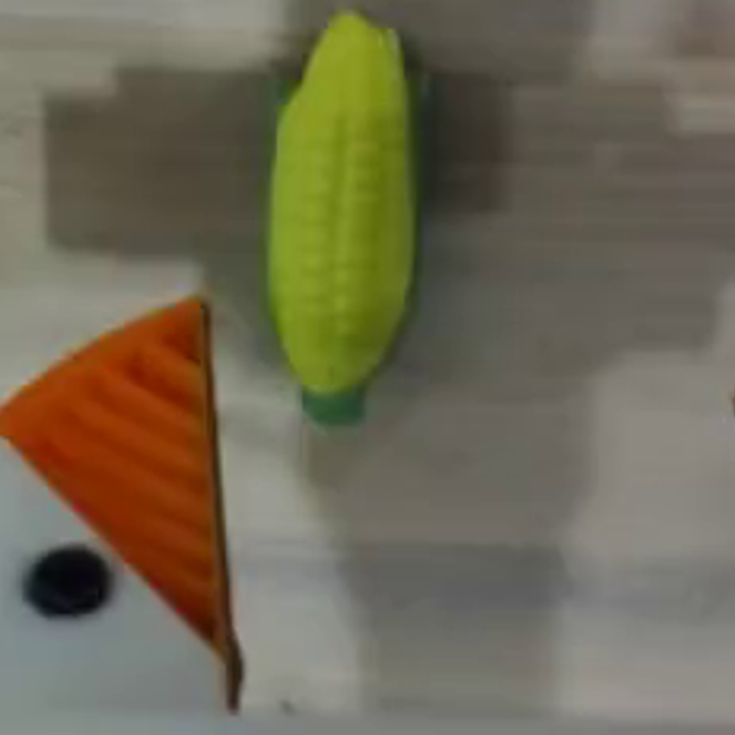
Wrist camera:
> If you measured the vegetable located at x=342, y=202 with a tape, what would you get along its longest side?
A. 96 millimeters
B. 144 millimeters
A. 96 millimeters
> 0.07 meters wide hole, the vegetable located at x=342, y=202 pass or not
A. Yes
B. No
A. Yes
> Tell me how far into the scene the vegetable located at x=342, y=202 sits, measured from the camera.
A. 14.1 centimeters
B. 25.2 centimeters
B. 25.2 centimeters
